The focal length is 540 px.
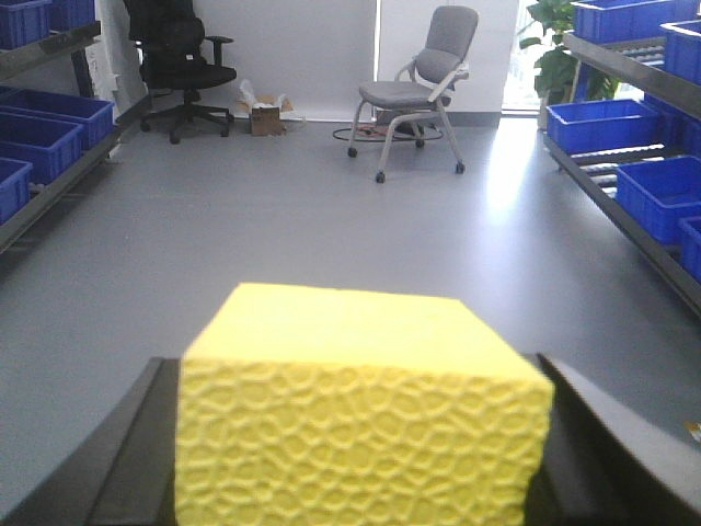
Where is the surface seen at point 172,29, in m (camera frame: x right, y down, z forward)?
(-1.095, -1.323, 3.366)

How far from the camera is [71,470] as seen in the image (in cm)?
7.6

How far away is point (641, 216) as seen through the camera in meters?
2.00

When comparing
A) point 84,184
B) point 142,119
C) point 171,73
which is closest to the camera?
point 84,184

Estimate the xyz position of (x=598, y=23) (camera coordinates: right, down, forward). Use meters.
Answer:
(1.126, -0.994, 2.469)

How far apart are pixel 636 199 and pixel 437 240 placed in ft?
2.55

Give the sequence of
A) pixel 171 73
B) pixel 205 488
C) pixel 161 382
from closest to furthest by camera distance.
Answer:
1. pixel 205 488
2. pixel 161 382
3. pixel 171 73

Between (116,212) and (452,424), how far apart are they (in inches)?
107.62

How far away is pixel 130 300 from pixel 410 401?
6.651ft

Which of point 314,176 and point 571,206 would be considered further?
point 314,176

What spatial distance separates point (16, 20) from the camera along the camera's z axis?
6.858 feet

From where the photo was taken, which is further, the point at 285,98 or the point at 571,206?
the point at 285,98

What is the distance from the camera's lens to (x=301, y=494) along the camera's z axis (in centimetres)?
7.8

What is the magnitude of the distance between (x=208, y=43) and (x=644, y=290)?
121.94 inches

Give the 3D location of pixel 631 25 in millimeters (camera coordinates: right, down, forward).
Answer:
(1262, -974, 2443)

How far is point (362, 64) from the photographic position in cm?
382.1

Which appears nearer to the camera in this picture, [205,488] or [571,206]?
[205,488]

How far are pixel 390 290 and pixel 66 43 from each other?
1.88 meters

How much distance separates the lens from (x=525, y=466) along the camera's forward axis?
0.08 metres

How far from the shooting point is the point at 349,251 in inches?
89.62

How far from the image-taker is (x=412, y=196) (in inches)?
109.36

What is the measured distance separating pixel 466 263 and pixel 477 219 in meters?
0.42

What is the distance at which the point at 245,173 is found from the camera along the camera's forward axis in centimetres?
303.8
